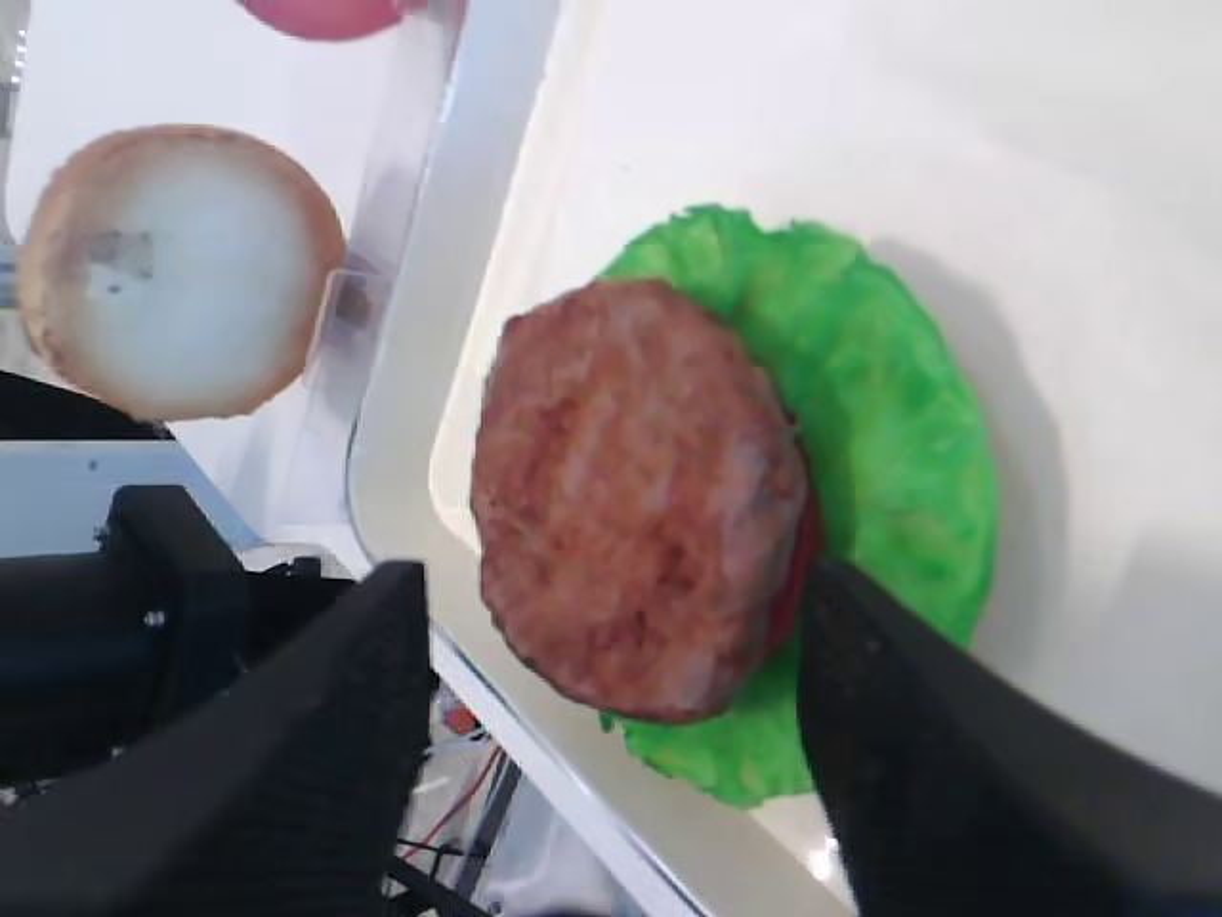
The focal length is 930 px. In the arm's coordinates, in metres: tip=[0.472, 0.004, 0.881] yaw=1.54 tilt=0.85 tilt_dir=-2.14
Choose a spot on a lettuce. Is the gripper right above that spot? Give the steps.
Lettuce: pixel (898, 423)
Spot straight below the gripper: (926, 563)
Offset right in the image ≈ 0.006 m (as if seen from straight overhead; perspective puts the point's pixel left of the landing spot)
Offset up in the image ≈ 0.027 m
Image right, in the arm's axes = (cos(yaw), sin(yaw)) = (cos(1.54), sin(1.54)) = (0.031, 1.000)
Image up, in the arm's axes = (-sin(yaw), cos(yaw)) = (-1.000, 0.031)
Move = offset right · image right + offset up · image up = 0.006 · (0.031, 1.000) + 0.027 · (-1.000, 0.031) = (-0.027, 0.007) m
Goal = tip + move = (0.472, 0.004) + (-0.027, 0.007) = (0.445, 0.011) m
Distance to move = √((-0.027)² + 0.007²) = 0.028 m
Lined up (within 0.02 m)? 0.028 ≥ 0.02, so no
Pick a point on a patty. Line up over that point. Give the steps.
Patty: pixel (640, 497)
Spot straight below the gripper: (926, 563)
Offset right in the image ≈ -0.036 m
Offset up in the image ≈ 0.013 m
Image right, in the arm's axes = (cos(yaw), sin(yaw)) = (cos(1.54), sin(1.54)) = (0.031, 1.000)
Image up, in the arm's axes = (-sin(yaw), cos(yaw)) = (-1.000, 0.031)
Move = offset right · image right + offset up · image up = -0.036 · (0.031, 1.000) + 0.013 · (-1.000, 0.031) = (-0.014, -0.036) m
Goal = tip + move = (0.472, 0.004) + (-0.014, -0.036) = (0.458, -0.032) m
Distance to move = √((-0.014)² + (-0.036)²) = 0.039 m
Lined up before moving (within 0.02 m)? 0.039 ≥ 0.02, so no
